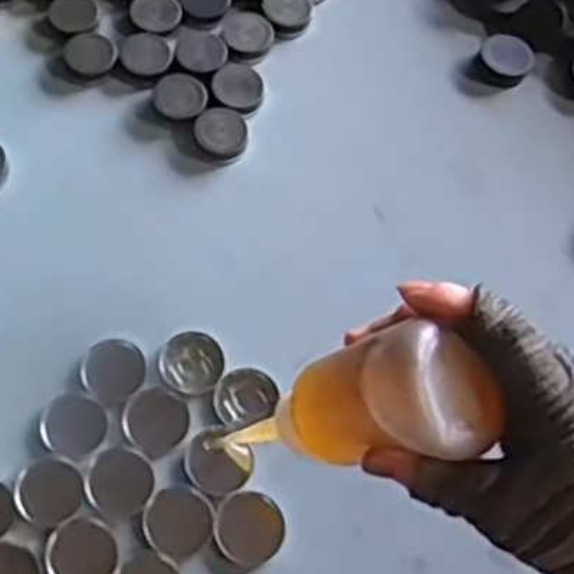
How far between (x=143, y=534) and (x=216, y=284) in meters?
0.141

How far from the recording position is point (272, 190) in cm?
56.5

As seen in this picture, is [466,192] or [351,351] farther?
[466,192]

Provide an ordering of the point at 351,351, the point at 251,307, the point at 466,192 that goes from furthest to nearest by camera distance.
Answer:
the point at 466,192
the point at 251,307
the point at 351,351

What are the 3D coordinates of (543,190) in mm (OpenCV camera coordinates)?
(152, -59, 587)

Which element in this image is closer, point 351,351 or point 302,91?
point 351,351

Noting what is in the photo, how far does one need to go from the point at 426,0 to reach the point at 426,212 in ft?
0.545

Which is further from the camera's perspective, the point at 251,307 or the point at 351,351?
the point at 251,307

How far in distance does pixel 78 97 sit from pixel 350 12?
7.53 inches

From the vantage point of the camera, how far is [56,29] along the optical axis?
0.582 metres

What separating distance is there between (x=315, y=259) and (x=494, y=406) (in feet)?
0.646

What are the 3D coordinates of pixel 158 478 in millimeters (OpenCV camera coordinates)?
(-65, 95, 478)

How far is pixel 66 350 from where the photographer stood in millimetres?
496

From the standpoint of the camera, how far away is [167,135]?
563 millimetres

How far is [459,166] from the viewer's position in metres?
0.589

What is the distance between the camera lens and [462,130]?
59.9 centimetres

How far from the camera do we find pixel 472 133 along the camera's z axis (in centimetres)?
59.9

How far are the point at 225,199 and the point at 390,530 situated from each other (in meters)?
0.202

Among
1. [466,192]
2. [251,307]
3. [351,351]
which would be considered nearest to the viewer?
[351,351]

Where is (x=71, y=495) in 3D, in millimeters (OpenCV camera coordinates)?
(-107, 103, 467)

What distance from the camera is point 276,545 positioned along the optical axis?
1.561 ft

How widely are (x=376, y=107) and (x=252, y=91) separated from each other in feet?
0.259

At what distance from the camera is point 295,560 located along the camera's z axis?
476 mm
